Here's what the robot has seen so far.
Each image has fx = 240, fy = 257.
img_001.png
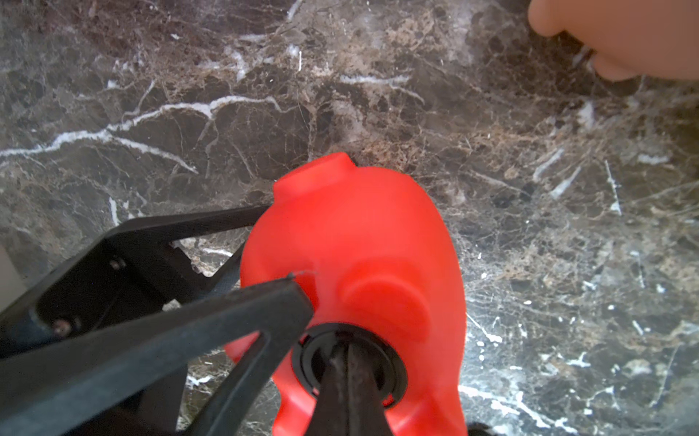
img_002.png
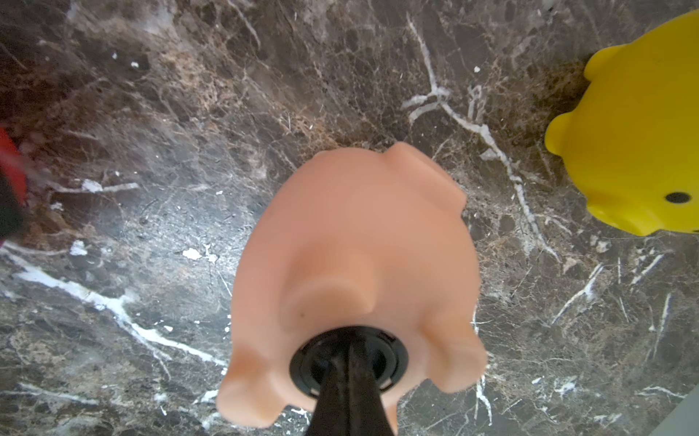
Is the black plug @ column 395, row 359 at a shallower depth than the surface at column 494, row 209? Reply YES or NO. YES
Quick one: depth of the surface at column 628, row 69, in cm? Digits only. 14.2
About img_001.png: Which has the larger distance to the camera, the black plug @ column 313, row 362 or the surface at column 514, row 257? surface at column 514, row 257
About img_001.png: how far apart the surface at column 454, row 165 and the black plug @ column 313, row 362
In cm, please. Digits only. 14.4
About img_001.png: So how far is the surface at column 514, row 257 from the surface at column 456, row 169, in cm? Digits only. 7.0
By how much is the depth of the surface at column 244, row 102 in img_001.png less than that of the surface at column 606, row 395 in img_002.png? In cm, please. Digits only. 10.6
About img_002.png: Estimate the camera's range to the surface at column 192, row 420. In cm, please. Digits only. 19.9
